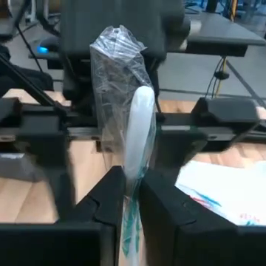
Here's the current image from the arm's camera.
i need the depth for the wrapped toothbrush at (x=133, y=148)
No need to be exact. 0.10 m
